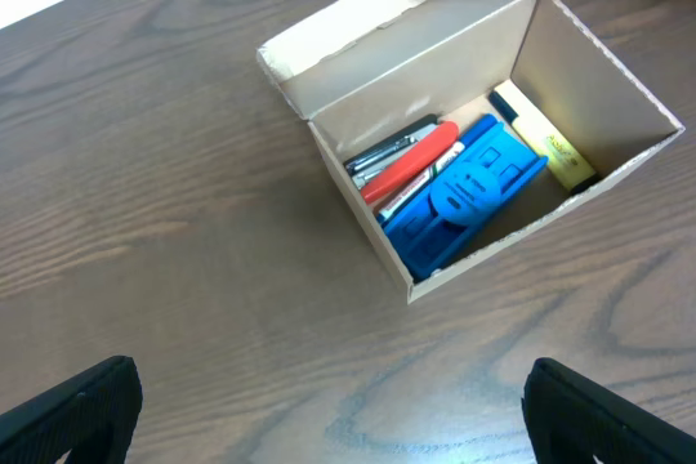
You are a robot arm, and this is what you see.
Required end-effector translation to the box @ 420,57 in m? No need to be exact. 0.06 to the right, 0.05 up and 0.24 forward
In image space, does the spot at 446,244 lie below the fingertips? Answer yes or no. No
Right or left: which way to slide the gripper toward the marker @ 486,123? right
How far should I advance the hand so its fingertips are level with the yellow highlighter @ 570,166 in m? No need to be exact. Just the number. 0.26
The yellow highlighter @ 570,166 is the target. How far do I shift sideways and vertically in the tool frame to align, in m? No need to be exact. 0.20 to the right and 0.03 down
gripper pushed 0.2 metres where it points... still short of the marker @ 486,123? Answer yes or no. Yes
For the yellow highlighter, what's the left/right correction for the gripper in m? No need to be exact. 0.20 to the right
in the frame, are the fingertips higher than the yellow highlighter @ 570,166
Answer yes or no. No
